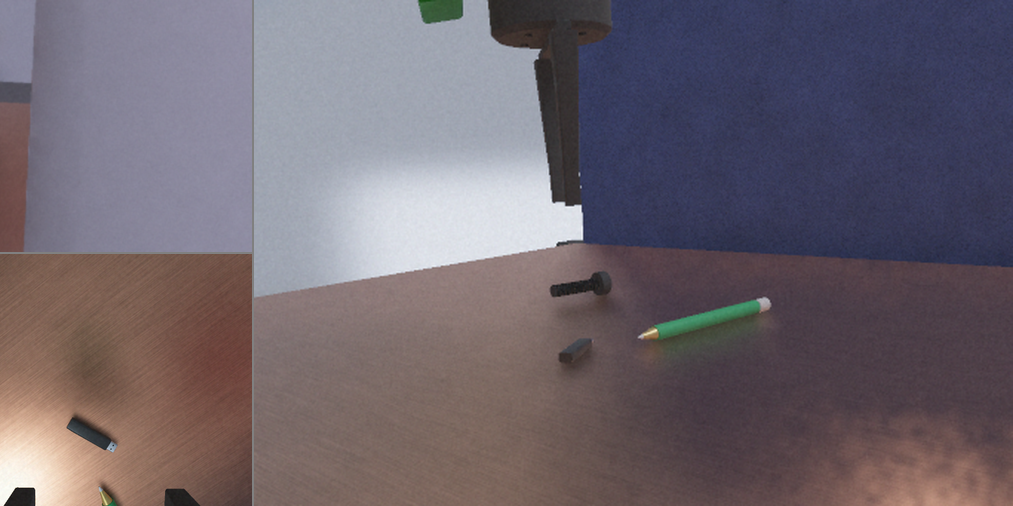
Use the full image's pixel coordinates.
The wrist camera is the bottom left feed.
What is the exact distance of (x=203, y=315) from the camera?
22.8cm

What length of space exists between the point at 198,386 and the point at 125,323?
0.079 m

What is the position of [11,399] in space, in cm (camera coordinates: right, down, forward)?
(-9.5, 1.6, 21.3)

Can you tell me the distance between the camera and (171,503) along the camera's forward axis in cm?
12.2

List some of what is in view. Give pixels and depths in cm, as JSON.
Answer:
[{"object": "plug", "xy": [91, 435], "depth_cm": 21.9}]

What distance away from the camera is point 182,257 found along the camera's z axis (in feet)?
0.725

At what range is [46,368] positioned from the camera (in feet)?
0.705

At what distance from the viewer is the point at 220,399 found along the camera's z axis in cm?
23.9

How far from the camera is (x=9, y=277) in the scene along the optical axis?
0.666 ft

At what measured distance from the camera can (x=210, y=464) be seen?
0.802 feet

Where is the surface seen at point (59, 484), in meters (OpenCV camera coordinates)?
(-0.058, 0.091, 0.228)

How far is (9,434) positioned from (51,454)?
39 millimetres

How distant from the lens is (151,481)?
0.783 feet

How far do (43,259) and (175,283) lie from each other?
4.07 inches
